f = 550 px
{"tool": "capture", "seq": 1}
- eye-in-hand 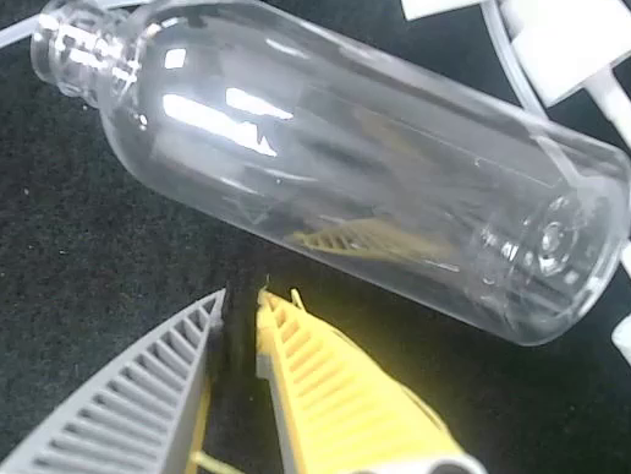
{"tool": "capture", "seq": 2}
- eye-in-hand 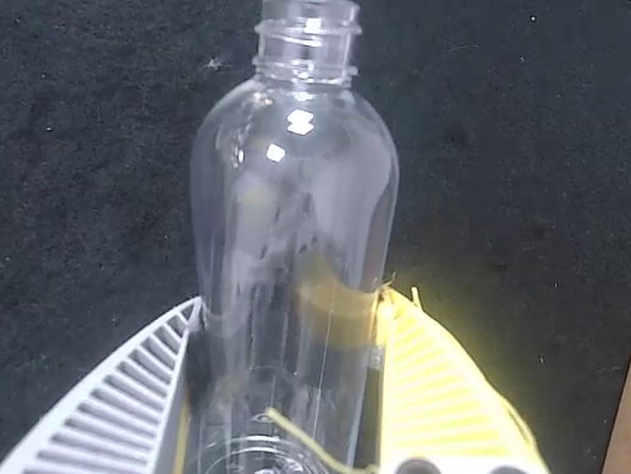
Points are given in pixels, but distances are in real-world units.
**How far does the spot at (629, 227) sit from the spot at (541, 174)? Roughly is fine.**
5 centimeters.

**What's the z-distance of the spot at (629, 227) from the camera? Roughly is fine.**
26 centimeters.

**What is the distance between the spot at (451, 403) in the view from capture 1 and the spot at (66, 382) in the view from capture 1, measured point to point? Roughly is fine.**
11 centimeters.

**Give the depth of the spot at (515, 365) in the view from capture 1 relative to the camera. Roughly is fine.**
15 centimeters.

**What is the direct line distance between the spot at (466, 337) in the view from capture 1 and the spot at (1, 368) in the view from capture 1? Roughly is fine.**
13 centimeters.

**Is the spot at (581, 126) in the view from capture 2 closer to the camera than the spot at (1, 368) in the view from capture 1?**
No.

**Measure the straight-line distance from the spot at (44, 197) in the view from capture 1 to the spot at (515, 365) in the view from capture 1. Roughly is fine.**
15 centimeters.

